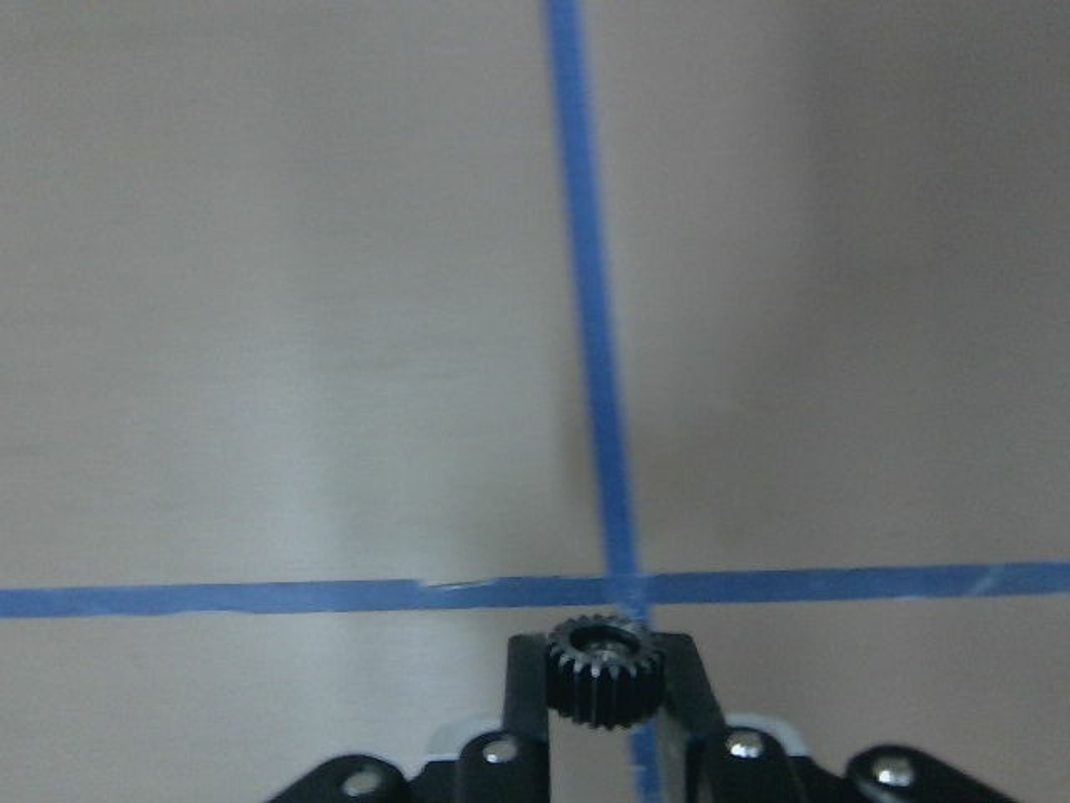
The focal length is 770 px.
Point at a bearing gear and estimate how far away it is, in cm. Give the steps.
Position in the image: (602, 671)
Edges: (547, 671), (664, 671)
Size in pixels = 664 - 547 = 117 px
Physical size ≈ 2.2 cm
Depth = focal length × physical size / size in pixels = 770 × 2.2 / 117 = 14.5 cm
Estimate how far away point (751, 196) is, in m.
0.219
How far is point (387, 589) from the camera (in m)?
0.244
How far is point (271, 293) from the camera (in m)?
0.234
